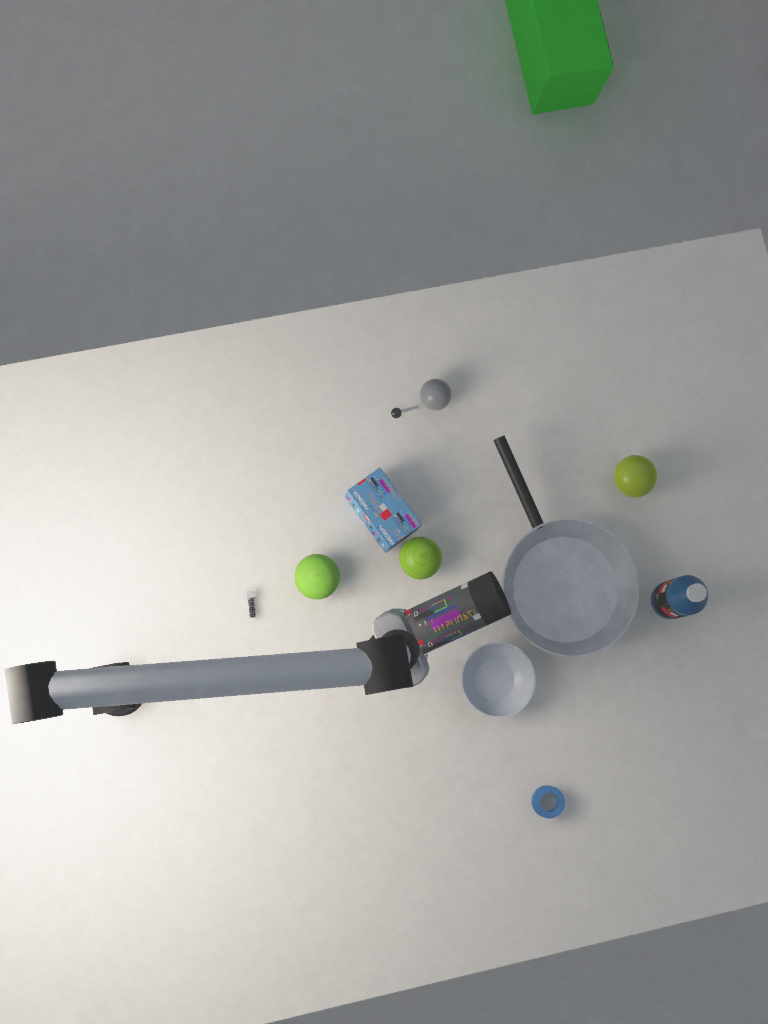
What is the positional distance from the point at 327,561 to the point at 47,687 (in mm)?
627

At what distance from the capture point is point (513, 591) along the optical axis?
7.621ft

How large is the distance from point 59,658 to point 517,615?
0.783 m

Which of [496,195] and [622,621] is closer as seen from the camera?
[622,621]

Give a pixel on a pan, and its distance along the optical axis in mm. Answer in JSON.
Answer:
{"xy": [567, 579], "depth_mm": 2334}

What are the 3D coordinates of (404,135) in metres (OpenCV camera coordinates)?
(0.049, -0.906, 3.203)

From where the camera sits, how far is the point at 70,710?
2233mm

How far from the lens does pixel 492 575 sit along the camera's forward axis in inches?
83.18

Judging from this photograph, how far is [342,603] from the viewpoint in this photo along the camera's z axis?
2.298 metres

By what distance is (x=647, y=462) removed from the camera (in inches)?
91.23

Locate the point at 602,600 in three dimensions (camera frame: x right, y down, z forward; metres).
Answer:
(0.383, 0.155, 2.334)

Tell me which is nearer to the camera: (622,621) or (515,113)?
(622,621)

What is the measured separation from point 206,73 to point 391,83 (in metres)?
0.444

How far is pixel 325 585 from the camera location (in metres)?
2.234

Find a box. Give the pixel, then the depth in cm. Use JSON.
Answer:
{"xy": [382, 510], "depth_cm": 225.0}

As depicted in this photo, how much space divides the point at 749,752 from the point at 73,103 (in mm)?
2115

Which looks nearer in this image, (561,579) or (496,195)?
(561,579)

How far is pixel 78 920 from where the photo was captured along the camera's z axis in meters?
2.184

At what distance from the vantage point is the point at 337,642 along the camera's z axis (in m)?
2.288
